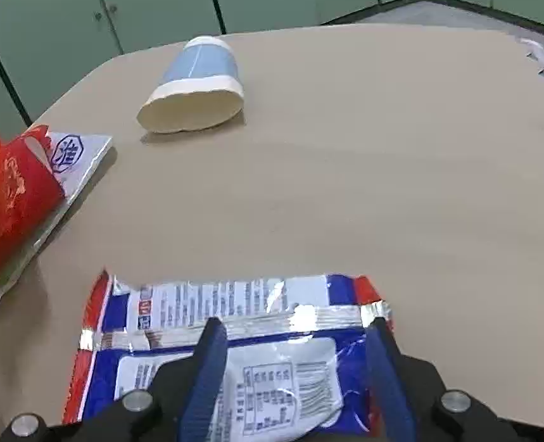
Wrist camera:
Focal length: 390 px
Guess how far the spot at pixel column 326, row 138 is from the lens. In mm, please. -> roughly 239 mm
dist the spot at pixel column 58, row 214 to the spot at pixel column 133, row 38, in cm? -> roughly 133 cm
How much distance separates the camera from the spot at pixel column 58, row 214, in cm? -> roughly 24 cm
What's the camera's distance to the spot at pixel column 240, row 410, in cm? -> roughly 12 cm
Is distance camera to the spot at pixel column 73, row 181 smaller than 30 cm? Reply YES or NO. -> YES
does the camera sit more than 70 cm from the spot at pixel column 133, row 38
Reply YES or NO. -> YES
